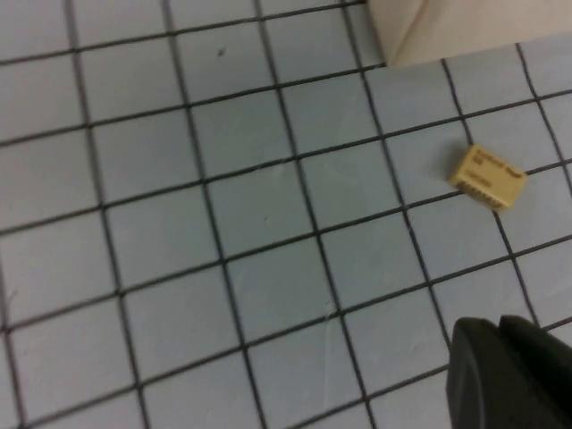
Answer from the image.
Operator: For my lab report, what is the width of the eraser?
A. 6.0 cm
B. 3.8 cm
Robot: B.
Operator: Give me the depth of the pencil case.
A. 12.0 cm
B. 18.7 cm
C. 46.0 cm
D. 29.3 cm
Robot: D.
